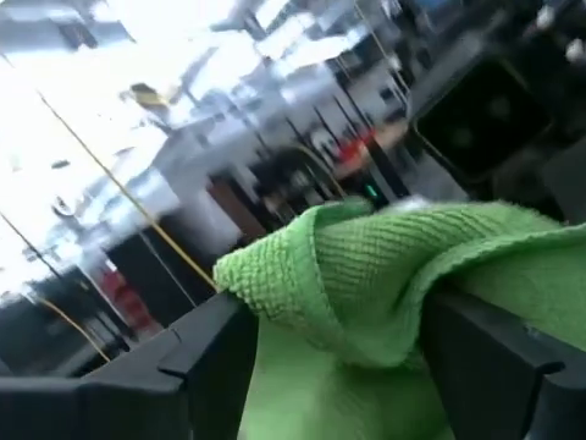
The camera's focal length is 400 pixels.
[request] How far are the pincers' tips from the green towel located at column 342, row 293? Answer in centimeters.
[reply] 2.2
